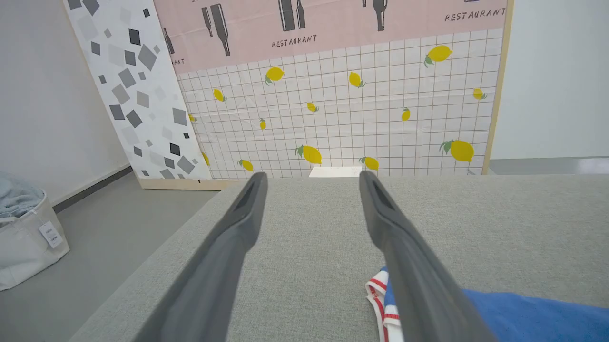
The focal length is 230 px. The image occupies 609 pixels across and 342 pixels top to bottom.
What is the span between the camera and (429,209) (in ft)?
1.157

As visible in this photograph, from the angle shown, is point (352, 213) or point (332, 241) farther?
point (352, 213)

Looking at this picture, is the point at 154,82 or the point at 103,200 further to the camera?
the point at 103,200

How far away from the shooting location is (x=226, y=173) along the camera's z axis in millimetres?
1245

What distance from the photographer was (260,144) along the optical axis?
1.101 meters

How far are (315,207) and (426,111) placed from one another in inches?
26.76

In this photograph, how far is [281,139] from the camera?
3.481 ft

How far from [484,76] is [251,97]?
86.8cm

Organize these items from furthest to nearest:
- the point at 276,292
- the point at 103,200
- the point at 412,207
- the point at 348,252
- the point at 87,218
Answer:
1. the point at 103,200
2. the point at 87,218
3. the point at 412,207
4. the point at 348,252
5. the point at 276,292

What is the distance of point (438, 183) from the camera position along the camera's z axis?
16.68 inches

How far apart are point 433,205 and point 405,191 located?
0.189 feet

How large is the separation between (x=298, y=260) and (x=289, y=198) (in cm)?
16.1

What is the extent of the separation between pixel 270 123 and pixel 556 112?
46.63 inches

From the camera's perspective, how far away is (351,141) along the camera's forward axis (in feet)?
3.208

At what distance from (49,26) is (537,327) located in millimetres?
2123

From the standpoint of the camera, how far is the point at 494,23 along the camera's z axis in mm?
688

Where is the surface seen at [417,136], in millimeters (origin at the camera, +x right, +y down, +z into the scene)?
(451, -104, 897)

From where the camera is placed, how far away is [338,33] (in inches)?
31.95

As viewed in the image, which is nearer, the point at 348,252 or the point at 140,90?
the point at 348,252

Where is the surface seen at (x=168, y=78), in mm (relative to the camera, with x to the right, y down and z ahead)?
(-614, -390, 1053)

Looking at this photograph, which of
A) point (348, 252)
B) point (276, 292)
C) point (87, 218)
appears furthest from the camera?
point (87, 218)

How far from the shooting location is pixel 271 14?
83.5cm

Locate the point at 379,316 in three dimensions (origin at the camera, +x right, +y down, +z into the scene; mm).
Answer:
(75, 148, 219)
